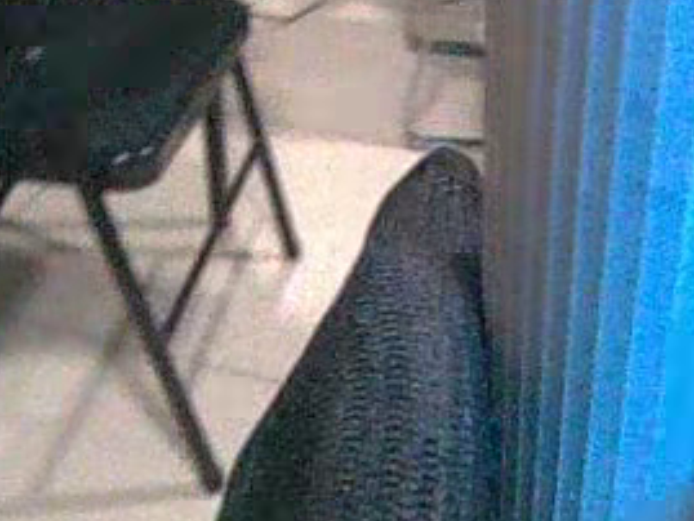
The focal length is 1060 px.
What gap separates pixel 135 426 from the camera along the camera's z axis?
1127 mm

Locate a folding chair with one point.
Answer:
(63, 52)

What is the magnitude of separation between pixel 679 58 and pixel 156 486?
105.7 cm

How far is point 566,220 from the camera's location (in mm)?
61

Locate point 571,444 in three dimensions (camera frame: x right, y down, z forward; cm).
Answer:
(1.5, 1.2, 6.9)

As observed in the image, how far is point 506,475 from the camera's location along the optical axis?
75 mm

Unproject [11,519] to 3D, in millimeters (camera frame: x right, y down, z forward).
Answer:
(-296, 229, 1040)

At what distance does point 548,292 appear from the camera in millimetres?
64

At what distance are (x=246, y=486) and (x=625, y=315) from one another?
0.024m

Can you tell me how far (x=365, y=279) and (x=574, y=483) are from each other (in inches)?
0.78

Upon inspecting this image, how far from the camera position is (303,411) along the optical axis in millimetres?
66

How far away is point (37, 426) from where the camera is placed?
3.696 ft

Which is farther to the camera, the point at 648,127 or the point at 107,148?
the point at 107,148

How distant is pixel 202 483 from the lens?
107.2 centimetres

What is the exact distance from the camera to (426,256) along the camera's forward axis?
0.245ft

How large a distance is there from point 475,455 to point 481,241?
0.015 metres

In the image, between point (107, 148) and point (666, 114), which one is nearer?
point (666, 114)
